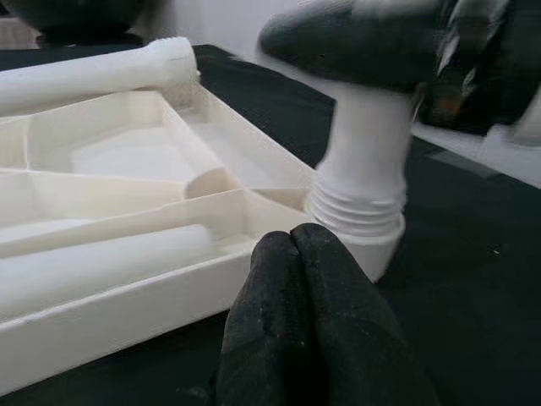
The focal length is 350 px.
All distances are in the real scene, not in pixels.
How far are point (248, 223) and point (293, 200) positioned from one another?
1.25 inches

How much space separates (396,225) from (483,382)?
90 mm

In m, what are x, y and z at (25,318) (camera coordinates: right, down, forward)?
(-0.093, 0.045, 0.129)

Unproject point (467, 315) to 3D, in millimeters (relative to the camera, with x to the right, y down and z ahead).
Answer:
(116, 67, 199)

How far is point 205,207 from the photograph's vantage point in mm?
199

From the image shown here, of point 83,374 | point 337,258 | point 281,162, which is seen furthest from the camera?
point 281,162

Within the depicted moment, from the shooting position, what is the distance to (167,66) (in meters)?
0.374

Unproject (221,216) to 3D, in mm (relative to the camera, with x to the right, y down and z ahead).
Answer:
(-30, 9, 205)

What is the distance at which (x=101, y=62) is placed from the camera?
0.348 m

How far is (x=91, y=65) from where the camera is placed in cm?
34.4

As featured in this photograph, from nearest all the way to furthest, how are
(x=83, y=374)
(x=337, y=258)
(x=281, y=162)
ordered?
(x=337, y=258), (x=83, y=374), (x=281, y=162)

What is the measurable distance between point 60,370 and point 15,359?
21mm

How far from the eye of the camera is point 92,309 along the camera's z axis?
141mm

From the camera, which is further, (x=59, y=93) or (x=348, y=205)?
(x=59, y=93)

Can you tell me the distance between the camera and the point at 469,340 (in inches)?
7.36

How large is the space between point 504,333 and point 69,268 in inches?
9.18

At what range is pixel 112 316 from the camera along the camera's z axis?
0.485ft

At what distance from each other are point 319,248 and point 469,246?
21.5 cm

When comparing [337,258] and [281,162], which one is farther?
[281,162]

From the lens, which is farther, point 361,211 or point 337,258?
point 361,211

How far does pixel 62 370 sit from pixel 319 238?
13.9cm

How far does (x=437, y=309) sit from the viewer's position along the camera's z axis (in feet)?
0.653

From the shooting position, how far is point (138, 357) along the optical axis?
0.166m
